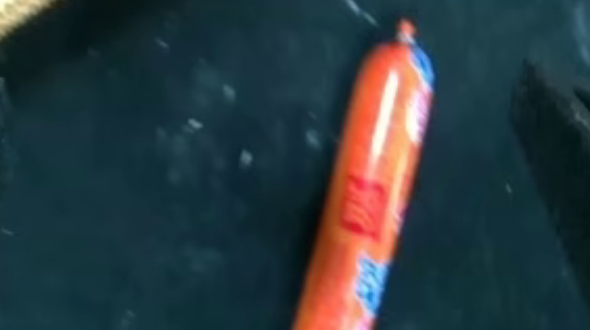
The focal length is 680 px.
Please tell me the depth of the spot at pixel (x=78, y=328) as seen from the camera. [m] Maybe 0.270 m.
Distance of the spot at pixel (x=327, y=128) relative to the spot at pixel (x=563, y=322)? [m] About 0.140 m, straight-line.
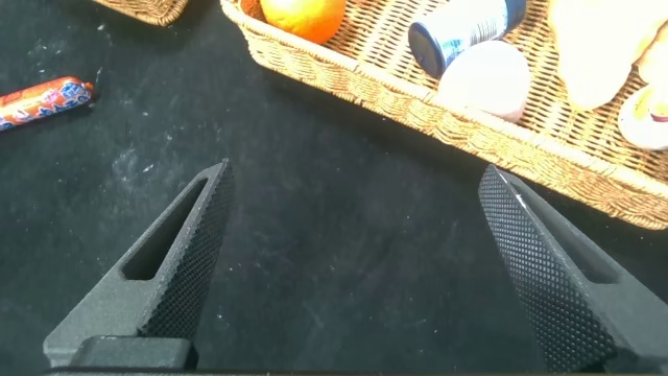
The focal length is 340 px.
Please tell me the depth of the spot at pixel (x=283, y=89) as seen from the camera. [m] Maybe 0.325 m.
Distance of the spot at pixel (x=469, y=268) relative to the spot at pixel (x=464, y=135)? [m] About 0.106 m, straight-line.
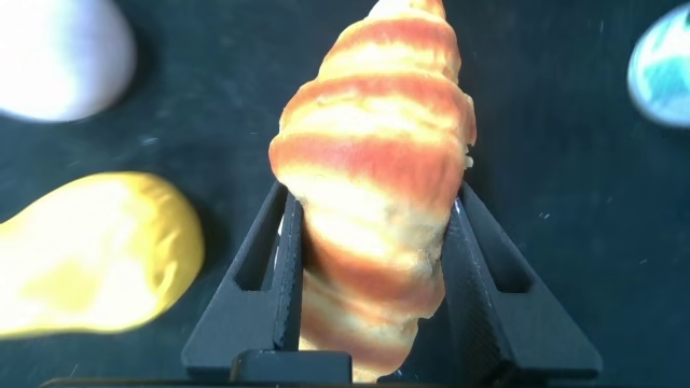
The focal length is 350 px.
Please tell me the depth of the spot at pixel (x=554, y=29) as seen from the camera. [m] Maybe 0.163 m.
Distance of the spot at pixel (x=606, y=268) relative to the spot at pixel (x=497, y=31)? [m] About 0.125 m, straight-line.
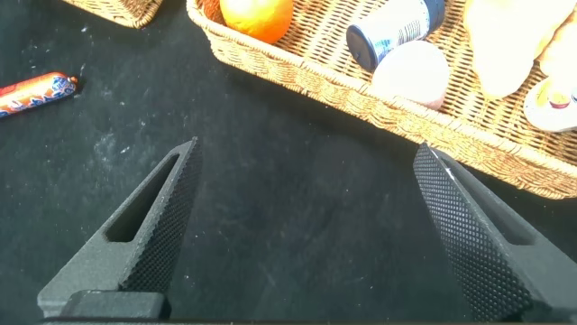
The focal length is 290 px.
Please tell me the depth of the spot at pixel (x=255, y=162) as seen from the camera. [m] Maybe 0.308 m.
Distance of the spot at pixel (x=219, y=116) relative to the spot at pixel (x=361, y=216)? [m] About 0.184 m, straight-line.
